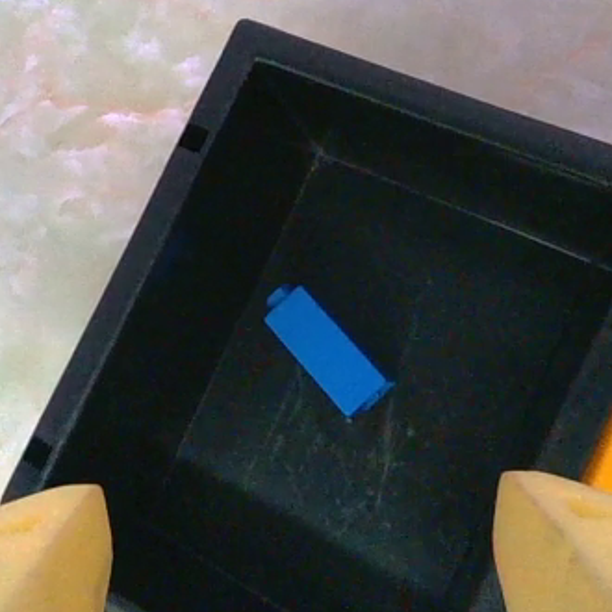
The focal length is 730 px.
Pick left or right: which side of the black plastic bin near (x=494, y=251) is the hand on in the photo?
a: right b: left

b

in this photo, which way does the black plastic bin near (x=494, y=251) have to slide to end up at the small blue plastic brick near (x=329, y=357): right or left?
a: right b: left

b

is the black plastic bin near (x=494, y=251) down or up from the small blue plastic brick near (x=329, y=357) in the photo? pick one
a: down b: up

b

